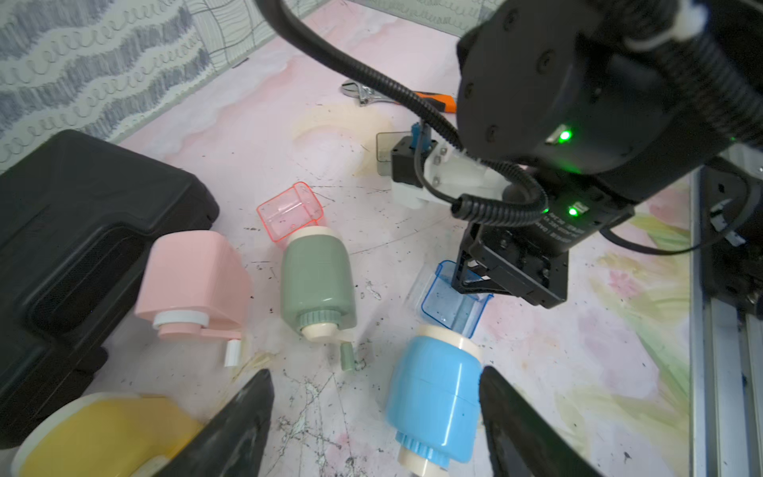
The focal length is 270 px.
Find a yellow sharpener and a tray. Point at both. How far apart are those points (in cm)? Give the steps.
Yellow sharpener: pixel (102, 429), depth ≈ 15.8 cm
Tray: pixel (448, 305), depth ≈ 27.4 cm
Difference in the image plane ≈ 23.9 cm
Depth difference = 27.4 - 15.8 = 11.6 cm
Distance = √(difference in the image plane² + depth difference²) = √(23.9² + 11.6²) = 26.6 cm
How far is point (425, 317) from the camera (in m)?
0.27
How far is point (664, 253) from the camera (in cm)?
30.4
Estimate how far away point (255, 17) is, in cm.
50.7
